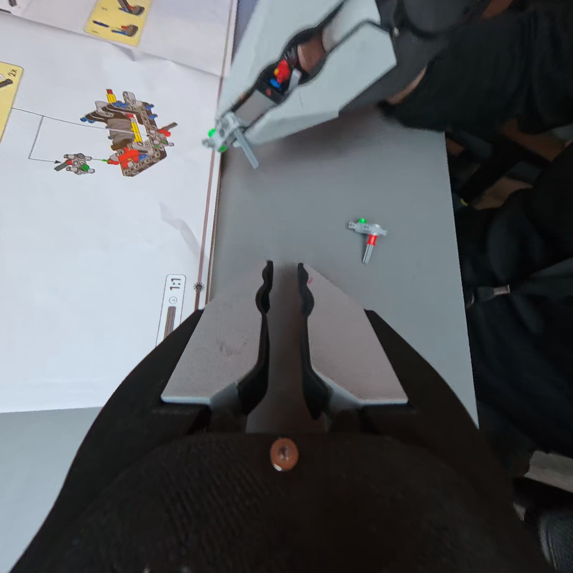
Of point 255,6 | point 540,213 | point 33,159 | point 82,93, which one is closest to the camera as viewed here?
point 33,159

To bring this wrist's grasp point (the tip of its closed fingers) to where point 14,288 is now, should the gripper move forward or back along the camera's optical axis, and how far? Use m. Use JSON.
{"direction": "back", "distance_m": 0.024}

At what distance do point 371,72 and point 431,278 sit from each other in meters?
0.163

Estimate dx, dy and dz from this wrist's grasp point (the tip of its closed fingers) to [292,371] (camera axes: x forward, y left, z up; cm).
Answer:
(0.4, -0.4, -7.0)

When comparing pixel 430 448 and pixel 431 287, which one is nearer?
pixel 430 448

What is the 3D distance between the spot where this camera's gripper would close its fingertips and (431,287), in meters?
0.143

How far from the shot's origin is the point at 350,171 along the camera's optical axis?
0.774 feet

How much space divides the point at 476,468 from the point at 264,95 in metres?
0.297

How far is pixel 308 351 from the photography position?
78 millimetres

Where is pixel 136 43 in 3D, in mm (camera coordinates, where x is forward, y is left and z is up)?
(210, 131, 212)

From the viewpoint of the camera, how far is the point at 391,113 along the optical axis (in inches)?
11.33

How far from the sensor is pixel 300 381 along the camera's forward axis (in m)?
0.155

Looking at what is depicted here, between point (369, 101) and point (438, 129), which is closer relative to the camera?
point (369, 101)

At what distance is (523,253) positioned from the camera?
0.847 ft

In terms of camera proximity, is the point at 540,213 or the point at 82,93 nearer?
the point at 82,93

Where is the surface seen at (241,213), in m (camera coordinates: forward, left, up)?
(0.186, 0.035, 0.056)

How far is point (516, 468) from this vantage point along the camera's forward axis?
30.3 cm

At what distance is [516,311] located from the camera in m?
0.251

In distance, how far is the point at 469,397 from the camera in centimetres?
18.4

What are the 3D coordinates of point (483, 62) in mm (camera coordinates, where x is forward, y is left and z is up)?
(248, -202, 230)

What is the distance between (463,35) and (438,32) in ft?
0.571

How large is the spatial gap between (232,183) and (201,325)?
0.474 feet

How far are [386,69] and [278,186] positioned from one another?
0.331 ft

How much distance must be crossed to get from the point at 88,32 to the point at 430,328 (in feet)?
1.229

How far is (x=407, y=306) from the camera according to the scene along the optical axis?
0.652 ft

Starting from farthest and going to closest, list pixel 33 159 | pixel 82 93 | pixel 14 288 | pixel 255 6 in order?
pixel 255 6 → pixel 82 93 → pixel 33 159 → pixel 14 288

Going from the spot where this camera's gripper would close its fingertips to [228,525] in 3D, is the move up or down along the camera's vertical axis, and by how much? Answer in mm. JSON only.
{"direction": "down", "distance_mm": 56}
